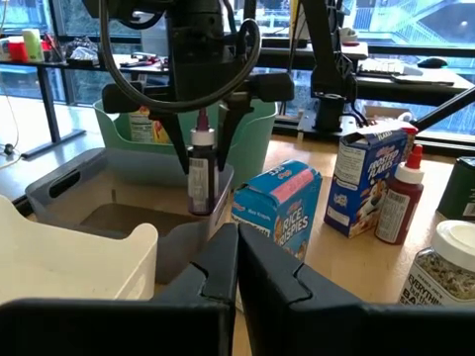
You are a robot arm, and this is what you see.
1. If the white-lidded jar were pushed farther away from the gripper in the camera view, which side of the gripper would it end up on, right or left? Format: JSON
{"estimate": "right"}
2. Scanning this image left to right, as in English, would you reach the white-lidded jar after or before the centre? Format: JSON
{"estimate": "after"}
